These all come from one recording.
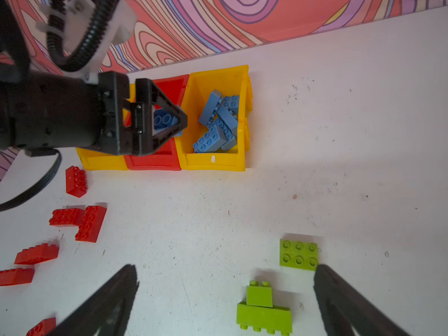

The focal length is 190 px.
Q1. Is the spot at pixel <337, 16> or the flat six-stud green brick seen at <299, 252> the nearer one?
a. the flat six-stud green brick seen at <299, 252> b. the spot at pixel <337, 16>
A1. a

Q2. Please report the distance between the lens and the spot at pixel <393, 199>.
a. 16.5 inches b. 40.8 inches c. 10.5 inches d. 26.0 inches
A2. c

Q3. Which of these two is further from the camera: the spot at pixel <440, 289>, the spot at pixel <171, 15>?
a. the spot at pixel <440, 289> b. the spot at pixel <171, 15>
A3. b

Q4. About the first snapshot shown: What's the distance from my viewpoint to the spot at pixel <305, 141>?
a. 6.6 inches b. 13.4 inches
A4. b

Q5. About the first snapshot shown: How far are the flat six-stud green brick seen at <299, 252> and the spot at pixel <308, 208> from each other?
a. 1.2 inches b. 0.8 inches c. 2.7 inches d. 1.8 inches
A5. c

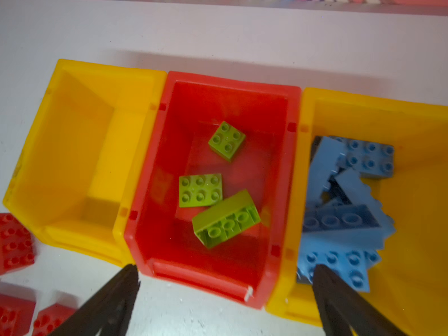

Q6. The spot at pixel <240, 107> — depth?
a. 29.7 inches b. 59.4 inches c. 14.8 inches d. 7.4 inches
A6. d

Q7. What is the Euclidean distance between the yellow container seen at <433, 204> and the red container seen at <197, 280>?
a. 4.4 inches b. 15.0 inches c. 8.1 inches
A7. c

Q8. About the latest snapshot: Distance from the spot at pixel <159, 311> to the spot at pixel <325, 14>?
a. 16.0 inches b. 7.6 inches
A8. a

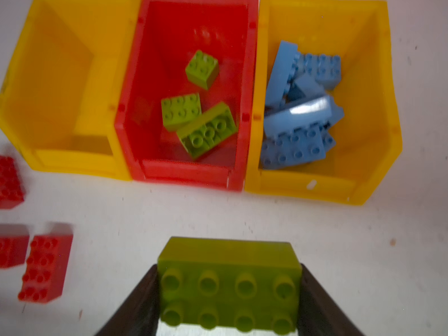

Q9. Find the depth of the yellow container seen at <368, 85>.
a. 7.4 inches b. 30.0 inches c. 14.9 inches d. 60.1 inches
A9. a

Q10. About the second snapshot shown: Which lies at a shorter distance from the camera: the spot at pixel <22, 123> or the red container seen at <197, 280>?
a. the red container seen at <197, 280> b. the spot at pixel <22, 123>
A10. a

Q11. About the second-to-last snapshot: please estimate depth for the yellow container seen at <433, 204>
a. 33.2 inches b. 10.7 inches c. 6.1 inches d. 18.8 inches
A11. c

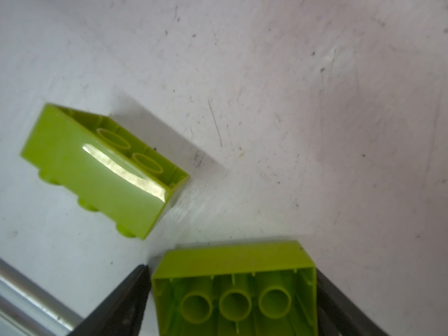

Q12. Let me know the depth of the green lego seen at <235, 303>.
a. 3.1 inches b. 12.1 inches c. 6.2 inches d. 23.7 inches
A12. a

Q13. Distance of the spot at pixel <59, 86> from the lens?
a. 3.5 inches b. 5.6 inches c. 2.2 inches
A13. a

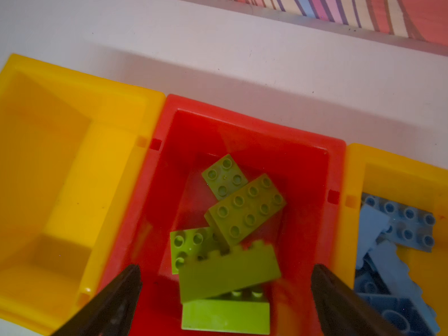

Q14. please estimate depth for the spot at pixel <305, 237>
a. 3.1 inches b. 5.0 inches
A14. b

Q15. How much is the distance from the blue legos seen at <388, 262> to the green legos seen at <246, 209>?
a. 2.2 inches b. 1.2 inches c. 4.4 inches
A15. c

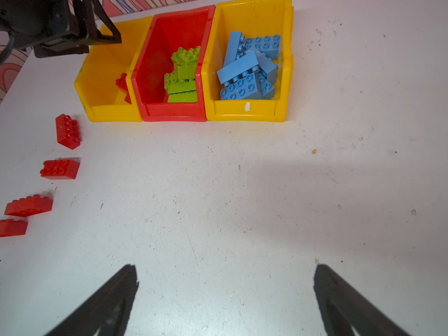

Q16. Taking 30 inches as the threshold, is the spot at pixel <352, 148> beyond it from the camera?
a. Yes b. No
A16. b

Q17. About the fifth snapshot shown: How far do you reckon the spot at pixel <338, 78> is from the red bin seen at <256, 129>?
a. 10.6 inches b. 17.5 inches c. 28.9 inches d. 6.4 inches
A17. d

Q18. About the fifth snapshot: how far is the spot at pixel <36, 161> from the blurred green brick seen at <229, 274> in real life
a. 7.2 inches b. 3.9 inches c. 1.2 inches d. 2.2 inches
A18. a

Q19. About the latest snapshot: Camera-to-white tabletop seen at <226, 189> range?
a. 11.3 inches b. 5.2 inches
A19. a

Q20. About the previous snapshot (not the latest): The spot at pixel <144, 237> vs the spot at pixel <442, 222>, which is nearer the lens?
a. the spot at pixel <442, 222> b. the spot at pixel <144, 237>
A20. b

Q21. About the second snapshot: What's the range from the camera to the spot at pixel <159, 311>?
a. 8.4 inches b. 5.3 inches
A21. a

